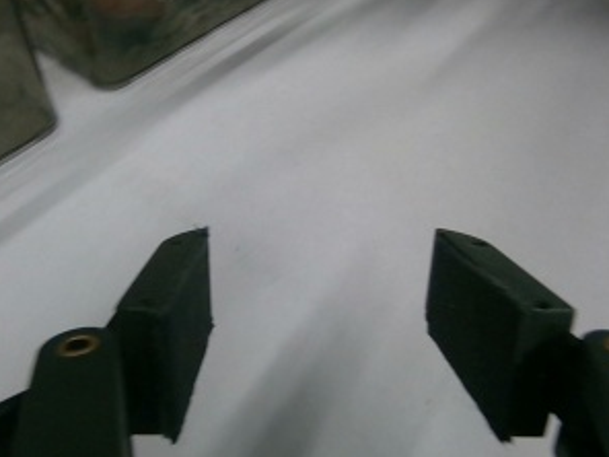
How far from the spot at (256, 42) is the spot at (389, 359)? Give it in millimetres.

184 millimetres

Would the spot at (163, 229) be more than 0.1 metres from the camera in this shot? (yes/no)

yes

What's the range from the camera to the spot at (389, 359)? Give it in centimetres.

14.9 centimetres

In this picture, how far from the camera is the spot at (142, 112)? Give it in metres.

0.201 metres

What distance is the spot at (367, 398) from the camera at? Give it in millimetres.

140 millimetres

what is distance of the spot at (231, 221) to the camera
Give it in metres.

0.172 metres

